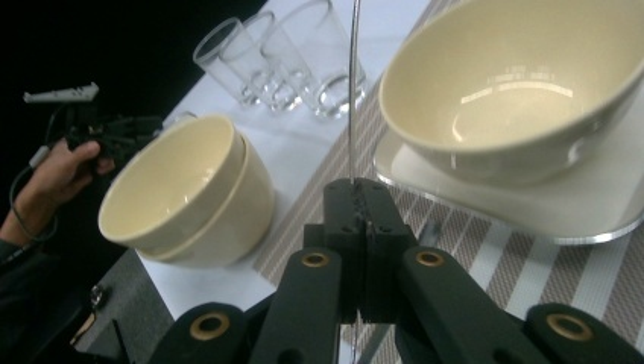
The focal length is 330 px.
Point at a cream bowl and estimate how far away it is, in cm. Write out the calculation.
Position in the image: (227, 238)
Edge pixels: (181, 265), (267, 172)
Apparent size = √((267 - 181)² + (265 - 172)²) = 127 px
True size ≈ 9.3 cm
Distance from the camera = focal length × true size / apparent size = 330 × 9.3 / 127 = 24.2 cm
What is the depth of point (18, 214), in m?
0.452
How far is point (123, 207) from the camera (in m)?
0.268
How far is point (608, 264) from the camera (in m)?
0.149
